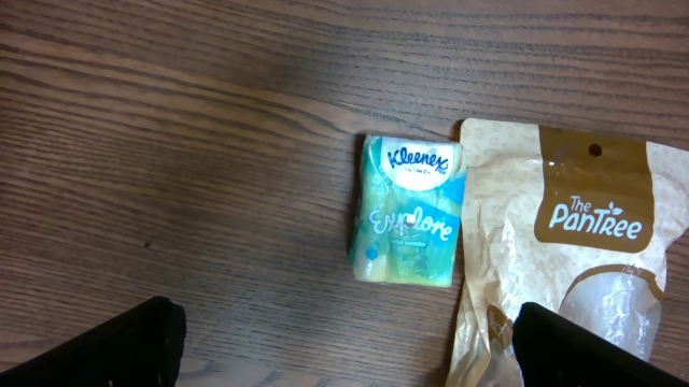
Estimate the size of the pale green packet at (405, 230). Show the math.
Physical size ≈ 7.1 cm
Endpoints: (399, 281), (417, 141)
Size in pixels = sqrt((417 - 399)^2 + (281 - 141)^2) = 141 px
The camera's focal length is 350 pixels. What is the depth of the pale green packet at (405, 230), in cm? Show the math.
Depth = focal length * physical size / size in pixels = 350 * 7.1 / 141 = 17.6 cm
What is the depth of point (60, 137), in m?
0.18
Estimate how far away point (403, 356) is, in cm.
21.7
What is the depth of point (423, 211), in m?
0.17
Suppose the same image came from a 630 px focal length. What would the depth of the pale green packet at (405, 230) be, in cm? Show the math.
Depth = focal length * physical size / size in pixels = 630 * 7.1 / 141 = 31.7 cm
